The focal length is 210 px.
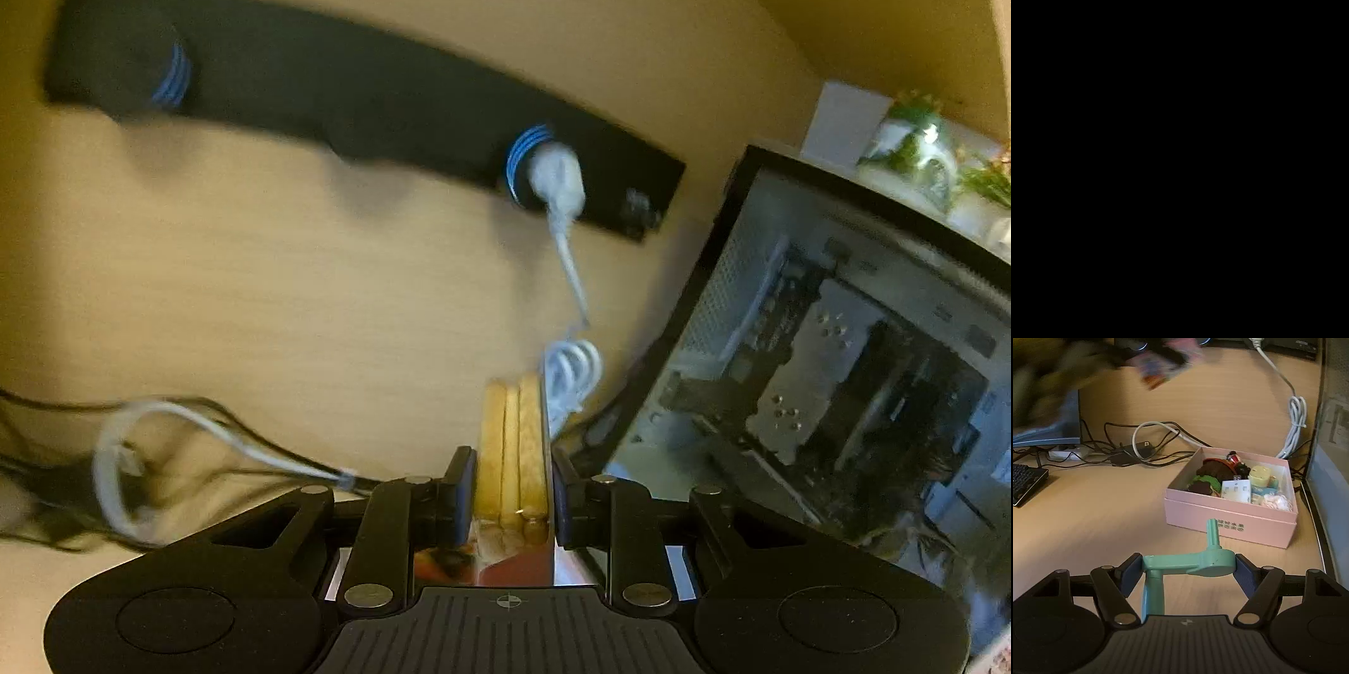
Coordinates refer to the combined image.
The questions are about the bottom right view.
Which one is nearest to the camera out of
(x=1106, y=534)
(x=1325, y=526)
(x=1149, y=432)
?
(x=1325, y=526)

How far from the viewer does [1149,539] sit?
32.4 centimetres

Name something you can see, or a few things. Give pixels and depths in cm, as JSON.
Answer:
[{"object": "pink box", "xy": [1229, 519], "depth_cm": 30.1}]

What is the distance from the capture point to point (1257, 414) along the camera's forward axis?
17.48 inches

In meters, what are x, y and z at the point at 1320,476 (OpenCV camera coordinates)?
(0.254, -0.056, 0.324)

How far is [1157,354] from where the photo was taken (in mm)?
173

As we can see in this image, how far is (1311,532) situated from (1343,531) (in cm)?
11.4

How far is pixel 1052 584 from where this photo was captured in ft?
0.236

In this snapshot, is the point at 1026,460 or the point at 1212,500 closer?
the point at 1212,500

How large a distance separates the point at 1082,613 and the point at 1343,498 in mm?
310

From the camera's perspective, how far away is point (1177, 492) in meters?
0.309

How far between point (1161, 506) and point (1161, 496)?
0.031m

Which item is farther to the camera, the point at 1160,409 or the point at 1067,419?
the point at 1160,409

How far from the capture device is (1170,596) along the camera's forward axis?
0.242 metres

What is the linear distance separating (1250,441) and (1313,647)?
51.0 cm

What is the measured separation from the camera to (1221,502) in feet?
0.961

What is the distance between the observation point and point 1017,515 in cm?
37.9

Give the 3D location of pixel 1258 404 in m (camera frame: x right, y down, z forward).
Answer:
(0.179, -0.239, 0.430)
